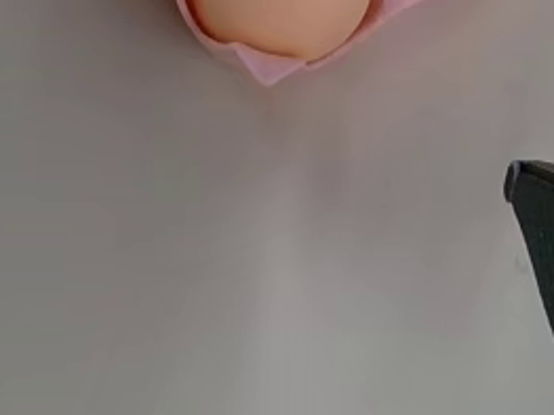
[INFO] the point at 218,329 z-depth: 0.183 metres
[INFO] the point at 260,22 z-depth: 0.182 metres
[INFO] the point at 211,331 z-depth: 0.182 metres
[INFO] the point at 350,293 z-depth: 0.196 metres
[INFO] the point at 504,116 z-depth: 0.230 metres
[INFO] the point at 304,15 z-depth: 0.180 metres
